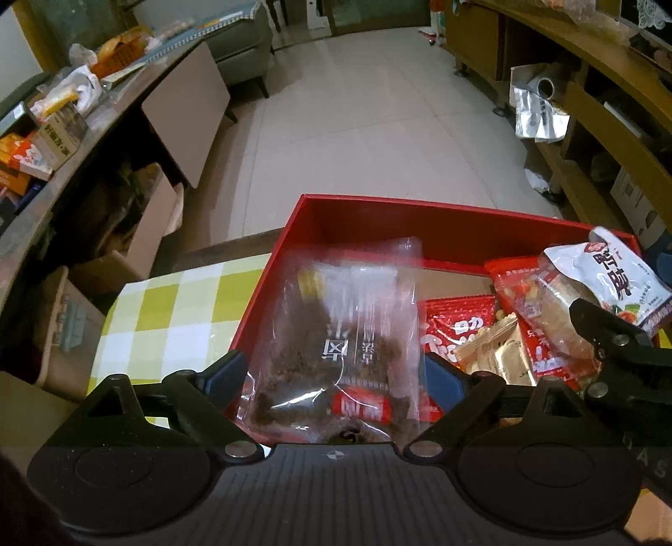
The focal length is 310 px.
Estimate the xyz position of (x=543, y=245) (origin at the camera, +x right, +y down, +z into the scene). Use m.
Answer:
(0.162, -0.031, 0.205)

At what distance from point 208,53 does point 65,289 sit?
0.926 metres

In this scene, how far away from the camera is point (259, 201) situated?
30.70 inches

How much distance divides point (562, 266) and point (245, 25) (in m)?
1.264

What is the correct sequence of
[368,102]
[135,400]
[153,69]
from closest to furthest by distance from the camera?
[135,400], [153,69], [368,102]

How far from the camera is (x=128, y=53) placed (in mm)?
870

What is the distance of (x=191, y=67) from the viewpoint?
69.3 cm

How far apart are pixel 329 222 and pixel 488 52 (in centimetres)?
90.1

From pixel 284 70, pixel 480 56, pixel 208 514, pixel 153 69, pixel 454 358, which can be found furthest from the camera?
pixel 284 70

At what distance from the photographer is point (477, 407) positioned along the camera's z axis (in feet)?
0.250

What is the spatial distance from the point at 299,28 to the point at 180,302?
2810 mm

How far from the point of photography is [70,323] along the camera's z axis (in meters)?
0.330

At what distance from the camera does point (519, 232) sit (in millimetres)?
204

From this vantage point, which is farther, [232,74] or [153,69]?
[232,74]

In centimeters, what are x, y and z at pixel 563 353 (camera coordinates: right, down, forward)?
(14.0, 4.2, 15.3)

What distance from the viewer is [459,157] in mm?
728

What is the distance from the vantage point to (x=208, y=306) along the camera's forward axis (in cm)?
29.3

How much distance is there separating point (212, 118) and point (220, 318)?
829 mm

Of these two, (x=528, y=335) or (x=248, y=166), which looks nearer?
(x=528, y=335)

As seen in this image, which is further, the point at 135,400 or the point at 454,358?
the point at 454,358

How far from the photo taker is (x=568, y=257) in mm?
154

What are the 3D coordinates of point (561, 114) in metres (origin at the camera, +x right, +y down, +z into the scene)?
(0.494, -0.374, 0.478)

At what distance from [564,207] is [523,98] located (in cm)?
27.4
